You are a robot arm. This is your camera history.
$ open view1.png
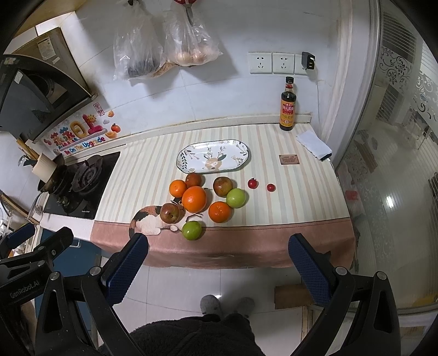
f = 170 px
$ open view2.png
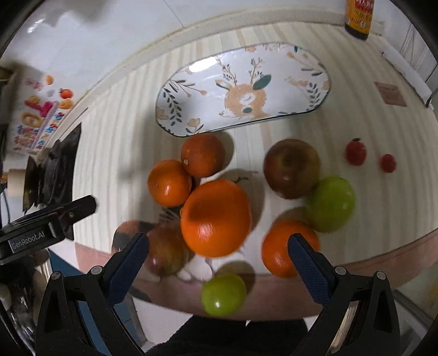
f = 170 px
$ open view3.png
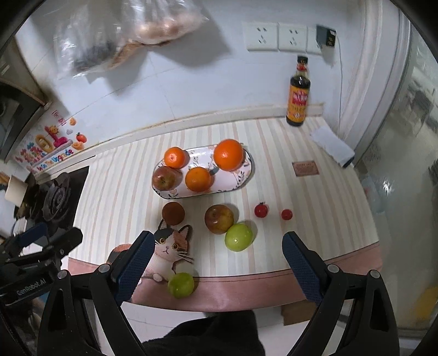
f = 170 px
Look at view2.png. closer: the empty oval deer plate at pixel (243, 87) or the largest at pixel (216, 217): largest
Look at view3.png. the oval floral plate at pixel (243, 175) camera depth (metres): 0.424
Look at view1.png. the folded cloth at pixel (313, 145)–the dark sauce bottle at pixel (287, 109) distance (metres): 0.177
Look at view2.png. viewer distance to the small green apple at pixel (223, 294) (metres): 0.162
